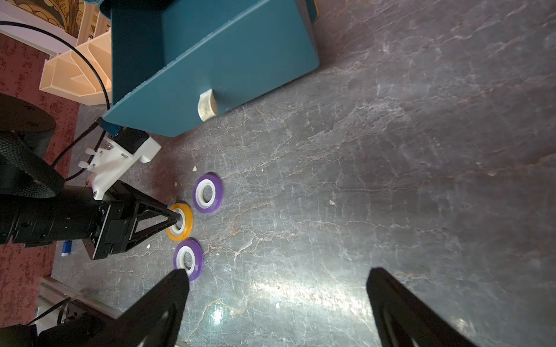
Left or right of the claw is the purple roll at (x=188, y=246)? Left
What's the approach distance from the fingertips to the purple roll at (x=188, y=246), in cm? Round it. 15 centimetres
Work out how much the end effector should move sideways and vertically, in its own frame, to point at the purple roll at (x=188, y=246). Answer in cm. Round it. 13 centimetres left; 13 centimetres down
